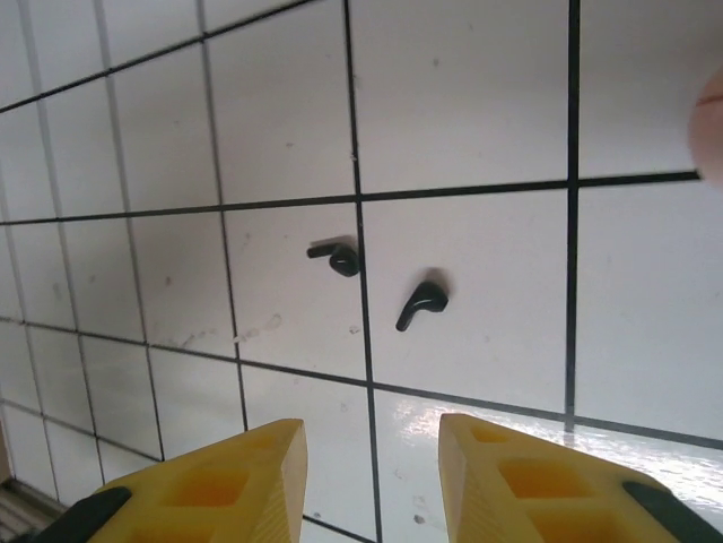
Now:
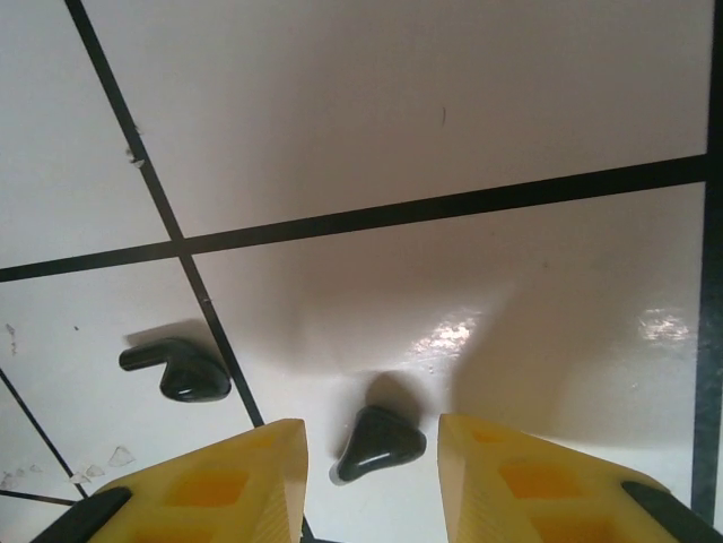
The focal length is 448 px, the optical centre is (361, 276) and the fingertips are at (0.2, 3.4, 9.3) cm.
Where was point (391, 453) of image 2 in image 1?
[431, 300]
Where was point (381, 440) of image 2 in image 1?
[427, 294]
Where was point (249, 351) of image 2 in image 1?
[375, 252]
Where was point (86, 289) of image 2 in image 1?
[300, 215]
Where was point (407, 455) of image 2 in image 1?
[437, 303]
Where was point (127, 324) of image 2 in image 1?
[314, 235]
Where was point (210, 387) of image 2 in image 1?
[352, 267]
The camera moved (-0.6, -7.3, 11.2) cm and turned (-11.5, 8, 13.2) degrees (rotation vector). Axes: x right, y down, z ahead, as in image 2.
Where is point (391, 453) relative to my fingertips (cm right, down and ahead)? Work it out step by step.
In image 1: (431, 300)
Lens distortion: small
With the camera's turn undone = (431, 300) rotated by (11.5, -8, -13.2) degrees = (362, 201)
Shift in y = 201 - 453 = -252 px
Pixels from centre = 201 - 276 = -75 px
Depth = (focal length * move down - pixels from centre * move ahead) / shift = (448 * (-7.3) - (-75) * 11.2) / (-252) = (-3270.4 - (-840)) / (-252) = -2430.4 / (-252) = 9.6 cm
Right of the camera = (x - centre x) * depth / focal length = (391 - 361) * 9.6 / 448 = 0.6 cm
Down from the camera = (y - centre y) * depth / focal length = (453 - 276) * 9.6 / 448 = 3.8 cm
From the fingertips = (right, down, depth) - fingertips = (0.6, 3.8, 9.6) - (0.2, 3.4, 9.3) = (0.4, 0.4, 0.3) cm
Would the fingertips close on that exact spot? yes
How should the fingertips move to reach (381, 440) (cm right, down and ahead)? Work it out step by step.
In image 1: (427, 294)
Lens distortion: small
With the camera's turn undone = (427, 294) rotated by (11.5, -8, -13.2) degrees = (357, 196)
Shift in y = 196 - 440 = -244 px
Pixels from centre = 196 - 276 = -80 px
Depth = (focal length * move down - pixels from centre * move ahead) / shift = (448 * (-7.3) - (-80) * 11.2) / (-244) = (-3270.4 - (-896)) / (-244) = -2374.4 / (-244) = 9.7 cm
Right of the camera = (x - centre x) * depth / focal length = (381 - 361) * 9.7 / 448 = 0.4 cm
Down from the camera = (y - centre y) * depth / focal length = (440 - 276) * 9.7 / 448 = 3.6 cm
From the fingertips = (right, down, depth) - fingertips = (0.4, 3.6, 9.7) - (0.2, 3.4, 9.3) = (0.2, 0.2, 0.4) cm
Would the fingertips close on that exact spot? yes
